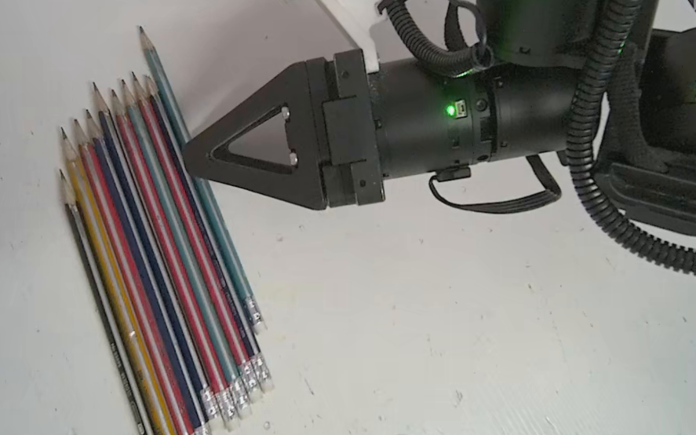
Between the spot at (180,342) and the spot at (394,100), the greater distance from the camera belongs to the spot at (180,342).
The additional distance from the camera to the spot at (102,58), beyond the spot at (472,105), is 6 cm.
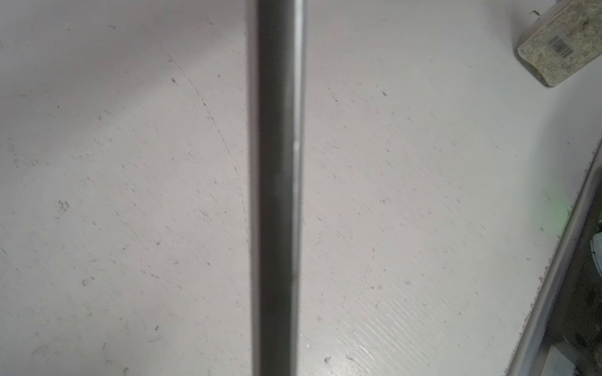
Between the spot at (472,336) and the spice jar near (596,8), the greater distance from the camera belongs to the spice jar near (596,8).
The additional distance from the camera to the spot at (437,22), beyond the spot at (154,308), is 19 cm.
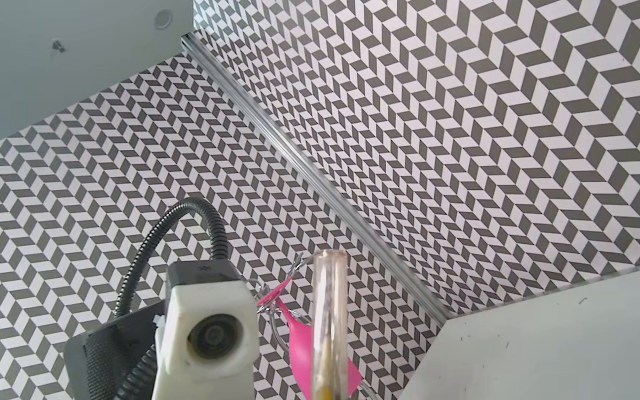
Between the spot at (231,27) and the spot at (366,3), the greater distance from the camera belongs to the spot at (231,27).
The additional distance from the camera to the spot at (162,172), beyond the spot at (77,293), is 13 cm.
